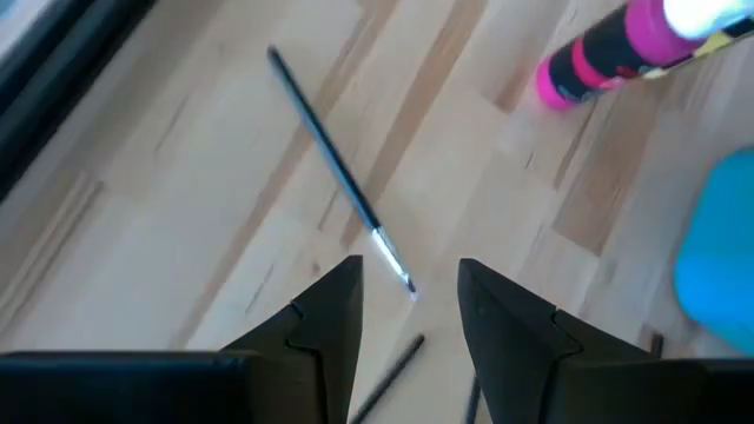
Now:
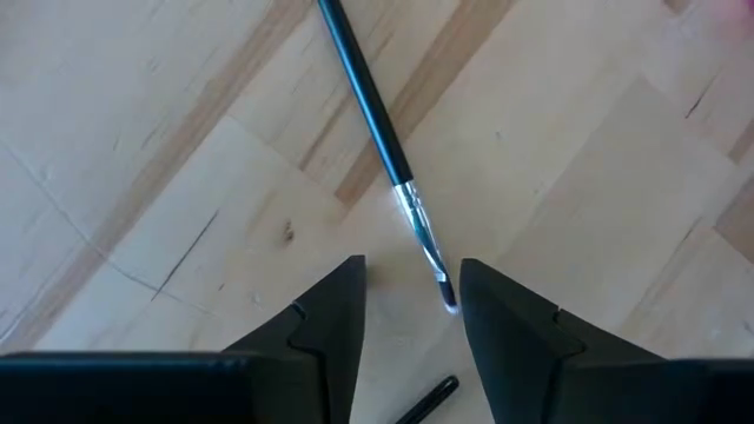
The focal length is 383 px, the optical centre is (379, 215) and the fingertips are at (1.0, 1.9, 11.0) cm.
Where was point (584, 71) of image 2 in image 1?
[465, 152]
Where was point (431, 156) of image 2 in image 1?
[389, 213]
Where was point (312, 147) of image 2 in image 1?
[323, 217]
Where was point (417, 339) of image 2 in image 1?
[396, 317]
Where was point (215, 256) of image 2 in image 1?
[276, 286]
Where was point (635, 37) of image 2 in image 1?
[490, 129]
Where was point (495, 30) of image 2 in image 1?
[414, 136]
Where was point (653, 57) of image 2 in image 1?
[501, 138]
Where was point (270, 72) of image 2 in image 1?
[293, 180]
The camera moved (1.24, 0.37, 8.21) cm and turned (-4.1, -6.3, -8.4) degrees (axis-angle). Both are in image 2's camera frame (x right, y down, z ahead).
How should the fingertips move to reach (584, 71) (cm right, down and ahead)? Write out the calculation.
Match in image 1: (465, 152)
Lens distortion: small
Corrected for the turn = (465, 152) rotated by (4.1, 6.3, 8.4) degrees = (523, 138)
Parallax in y = 138 - 71 = 67 px
Pixels from centre = 138 - 215 = -77 px
Depth = (focal length · move down - pixels from centre · move ahead) / parallax = (383 · 0.37 - (-77) · 8.21) / 67 = (141.71 - (-632.17)) / 67 = 773.88 / 67 = 11.6 cm
Right of the camera = (x - centre x) · depth / focal length = (584 - 379) · 11.6 / 383 = 6.2 cm
Down from the camera = (y - centre y) · depth / focal length = (71 - 215) · 11.6 / 383 = -4.4 cm
From the fingertips = (right, down, depth) - fingertips = (6.2, -4.4, 11.6) - (1.0, 1.9, 11.0) = (5.2, -6.3, 0.6) cm
Would the fingertips close on that exact spot? no
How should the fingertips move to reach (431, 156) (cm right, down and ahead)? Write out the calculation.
Match in image 1: (389, 213)
Lens distortion: small
Corrected for the turn = (389, 213) rotated by (4.1, 6.3, 8.4) degrees = (434, 190)
Parallax in y = 190 - 156 = 34 px
Pixels from centre = 190 - 215 = -25 px
Depth = (focal length · move down - pixels from centre · move ahead) / parallax = (383 · 0.37 - (-25) · 8.21) / 34 = (141.71 - (-205.25)) / 34 = 346.96 / 34 = 10.2 cm
Right of the camera = (x - centre x) · depth / focal length = (431 - 379) · 10.2 / 383 = 1.4 cm
Down from the camera = (y - centre y) · depth / focal length = (156 - 215) · 10.2 / 383 = -1.6 cm
From the fingertips = (right, down, depth) - fingertips = (1.4, -1.6, 10.2) - (1.0, 1.9, 11.0) = (0.4, -3.5, -0.8) cm
Would the fingertips close on that exact spot? no
